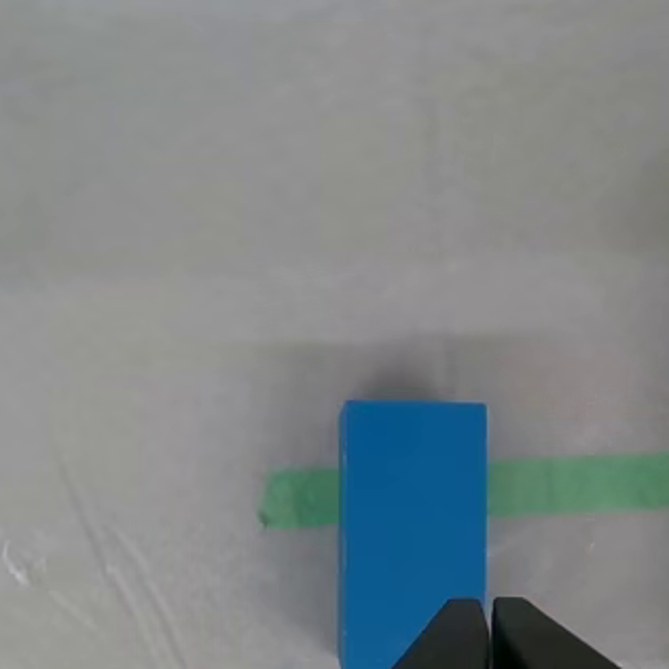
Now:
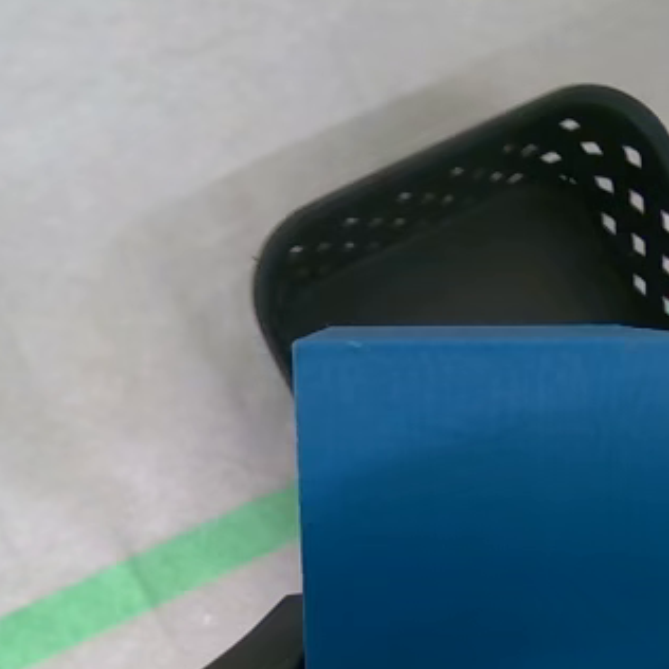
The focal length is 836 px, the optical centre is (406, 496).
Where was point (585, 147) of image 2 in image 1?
out of view
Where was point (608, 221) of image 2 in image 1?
out of view
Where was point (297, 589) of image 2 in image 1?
out of view
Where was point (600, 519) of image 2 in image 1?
moved
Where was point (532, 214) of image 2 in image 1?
out of view
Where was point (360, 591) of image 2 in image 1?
moved
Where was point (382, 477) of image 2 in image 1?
moved
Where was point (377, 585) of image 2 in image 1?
moved
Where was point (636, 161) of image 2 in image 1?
out of view
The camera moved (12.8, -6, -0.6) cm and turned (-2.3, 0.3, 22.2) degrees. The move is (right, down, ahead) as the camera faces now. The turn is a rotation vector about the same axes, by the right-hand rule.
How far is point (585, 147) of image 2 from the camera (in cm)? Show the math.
Match in image 1: out of view, so can't triangulate
Estimated depth ≈ 27.1 cm
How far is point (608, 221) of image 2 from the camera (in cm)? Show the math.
Match in image 1: out of view, so can't triangulate
Estimated depth ≈ 29.4 cm
